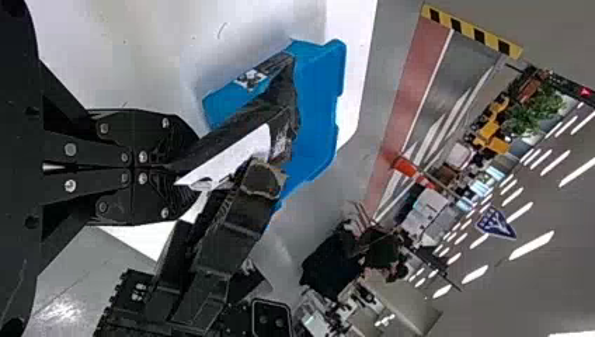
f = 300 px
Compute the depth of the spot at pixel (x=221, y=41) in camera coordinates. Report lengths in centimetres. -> 37.6 centimetres
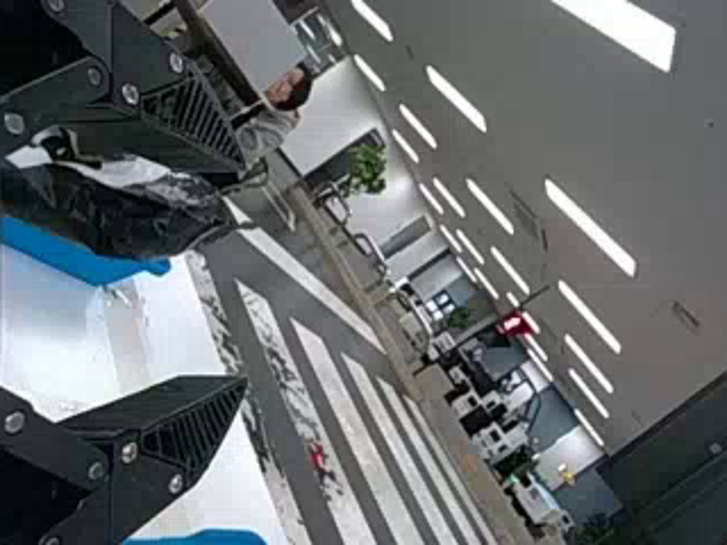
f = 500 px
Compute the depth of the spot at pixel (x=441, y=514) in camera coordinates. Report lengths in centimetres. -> 432.1 centimetres
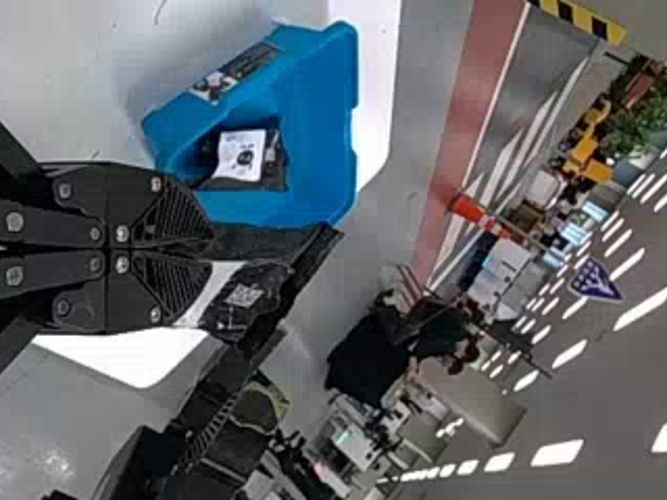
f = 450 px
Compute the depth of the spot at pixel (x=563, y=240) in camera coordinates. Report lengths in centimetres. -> 868.4 centimetres
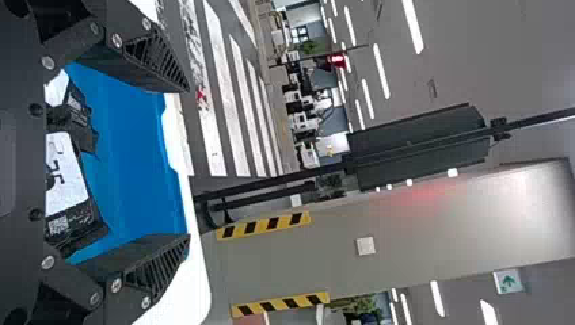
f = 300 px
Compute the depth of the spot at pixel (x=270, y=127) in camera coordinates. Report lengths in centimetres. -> 622.1 centimetres
